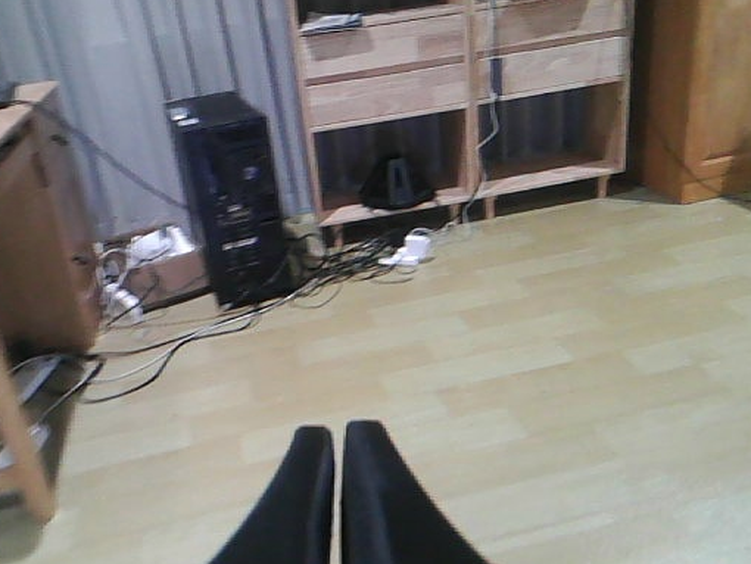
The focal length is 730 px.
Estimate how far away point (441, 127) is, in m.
2.847
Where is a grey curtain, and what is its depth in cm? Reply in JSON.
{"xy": [106, 58], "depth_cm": 262.2}
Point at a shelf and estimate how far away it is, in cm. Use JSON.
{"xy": [392, 93], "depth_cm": 246.3}
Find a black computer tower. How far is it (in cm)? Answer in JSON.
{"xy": [230, 190], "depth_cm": 217.1}
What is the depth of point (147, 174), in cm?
277.2
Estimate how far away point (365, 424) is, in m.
0.114
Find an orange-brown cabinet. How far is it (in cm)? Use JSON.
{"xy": [723, 89], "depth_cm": 250.4}
